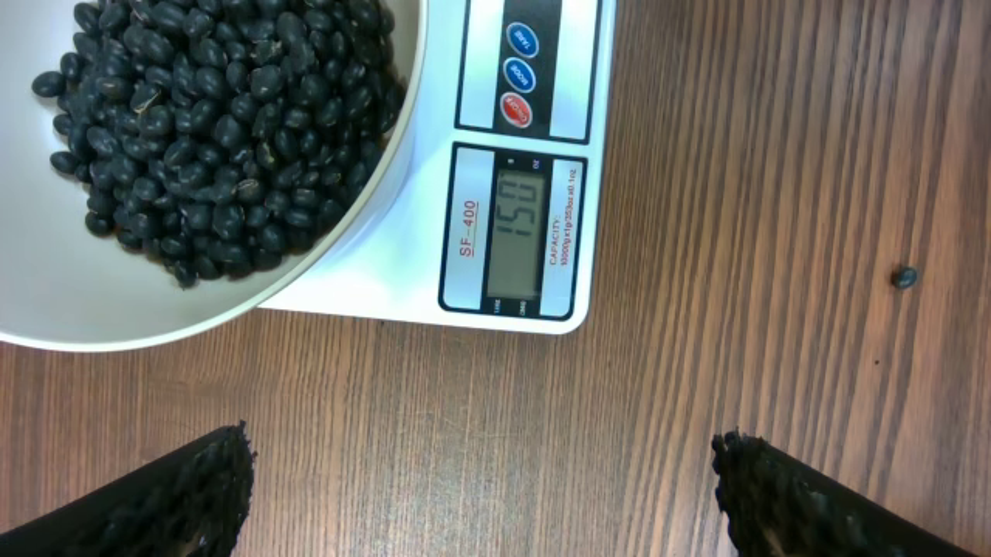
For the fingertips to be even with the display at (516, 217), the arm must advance 5 in.
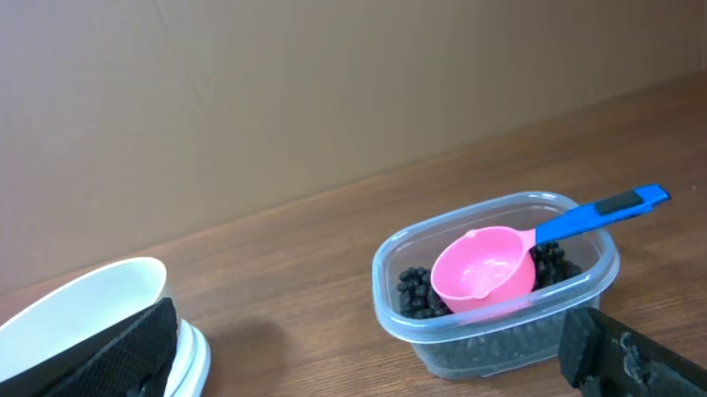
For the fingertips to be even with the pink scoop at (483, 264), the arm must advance 7 in.
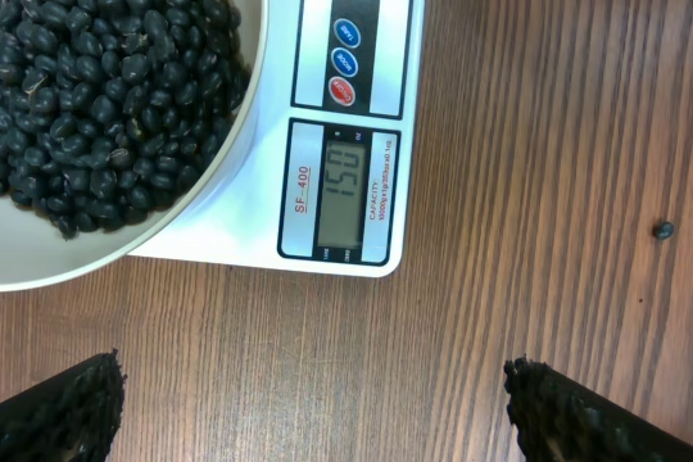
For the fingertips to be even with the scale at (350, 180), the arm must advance 5 in.
